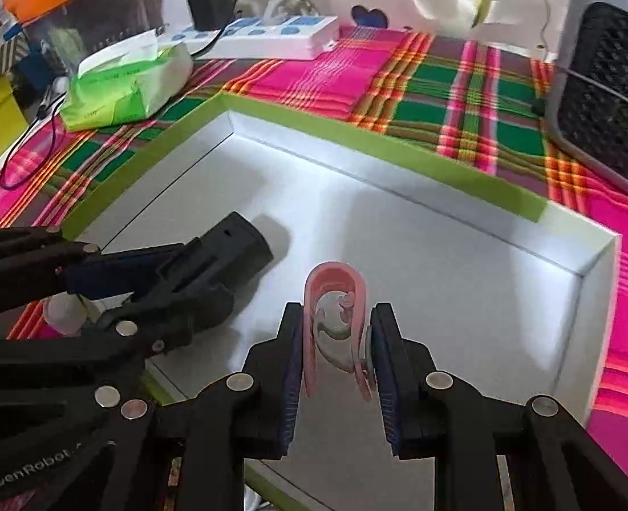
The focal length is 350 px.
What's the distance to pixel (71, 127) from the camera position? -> The camera is 27.8 centimetres from pixel (71, 127).
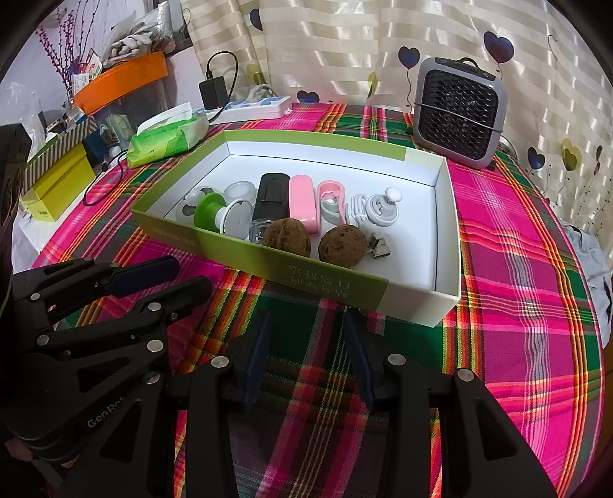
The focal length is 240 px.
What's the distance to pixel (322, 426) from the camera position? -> The camera is 9.2 centimetres from pixel (322, 426).
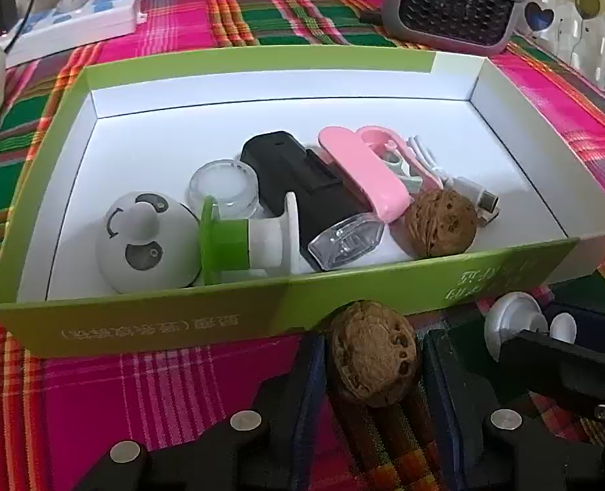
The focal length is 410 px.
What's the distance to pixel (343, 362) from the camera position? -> The camera is 10.9 centimetres from pixel (343, 362).
